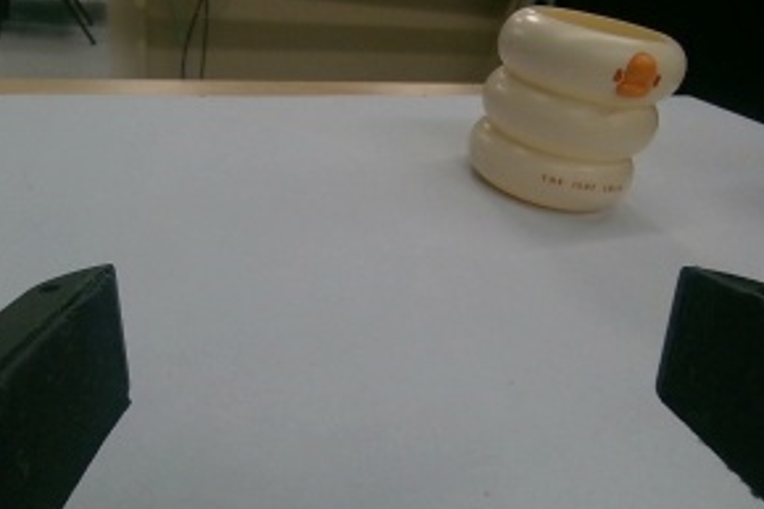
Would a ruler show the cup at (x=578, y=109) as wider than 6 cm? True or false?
True.
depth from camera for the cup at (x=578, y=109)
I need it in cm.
Approximately 30.8 cm.
